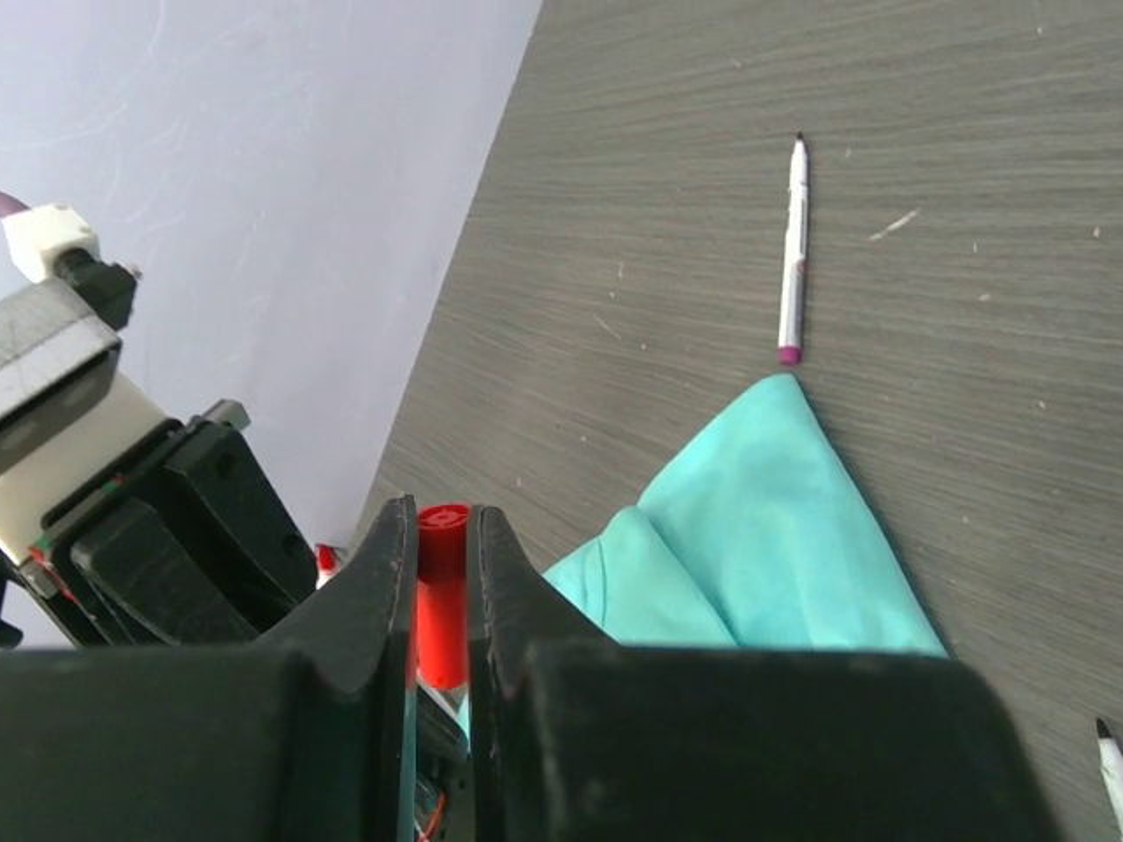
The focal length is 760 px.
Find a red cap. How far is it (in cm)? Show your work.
Position in the image: (443, 518)
Endpoints: (441, 688), (443, 506)
Apparent span = √((443 - 441)² + (688 - 506)²) = 182 px
Physical span ≈ 3.3 cm
Distance from the camera = focal length × physical span / apparent span = 760 × 3.3 / 182 = 13.8 cm
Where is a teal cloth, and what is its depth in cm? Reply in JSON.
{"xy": [743, 560], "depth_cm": 37.1}
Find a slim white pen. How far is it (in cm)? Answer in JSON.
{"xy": [793, 255], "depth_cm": 39.6}
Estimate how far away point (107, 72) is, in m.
0.602
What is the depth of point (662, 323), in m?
0.476
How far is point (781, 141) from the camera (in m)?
0.432
